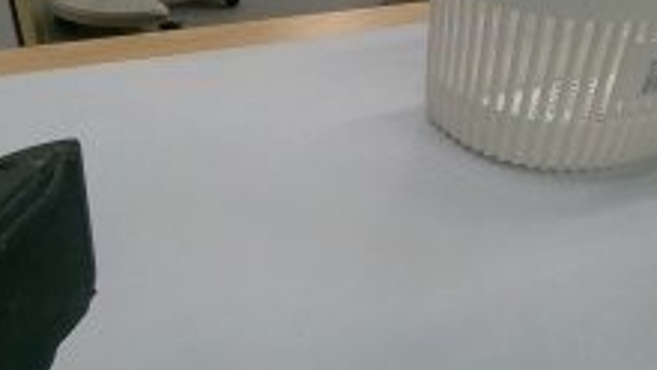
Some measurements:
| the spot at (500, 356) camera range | 227 millimeters |
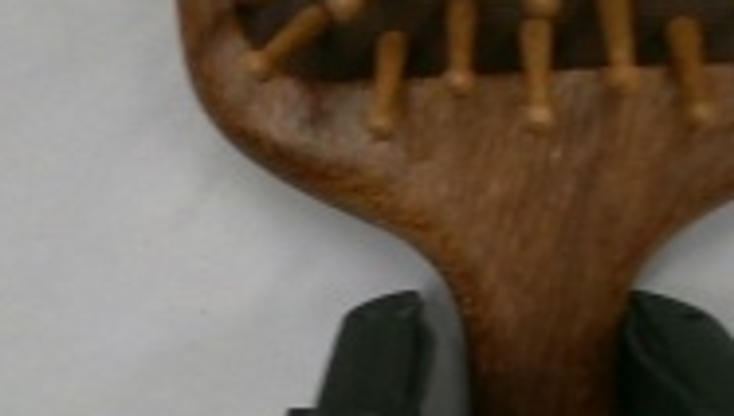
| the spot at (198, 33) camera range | 89 millimeters |
